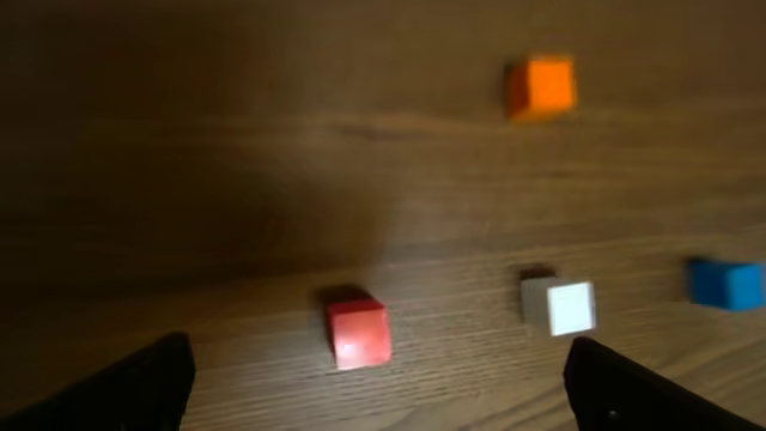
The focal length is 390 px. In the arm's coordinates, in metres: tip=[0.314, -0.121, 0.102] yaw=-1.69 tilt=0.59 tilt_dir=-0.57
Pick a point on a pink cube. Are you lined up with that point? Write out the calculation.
Pink cube: pixel (358, 332)
Where the gripper would land: (330, 294)
Offset right in the picture ≈ 0.012 m
Offset up in the picture ≈ -0.014 m
Picture right, in the arm's axes = (cos(yaw), sin(yaw)) = (cos(-1.69), sin(-1.69)) = (-0.119, -0.993)
Picture up, in the arm's axes = (-sin(yaw), cos(yaw)) = (0.993, -0.119)
Move = offset right × picture right + offset up × picture up = 0.012 × (-0.119, -0.993) + (-0.014) × (0.993, -0.119) = (-0.015, -0.010) m
New position = tip + move = (0.314, -0.121) + (-0.015, -0.010) = (0.299, -0.131) m
Distance to move = √((-0.015)² + (-0.010)²) = 0.018 m
Lined up (within 0.02 m)? 0.018 < 0.02, so yes
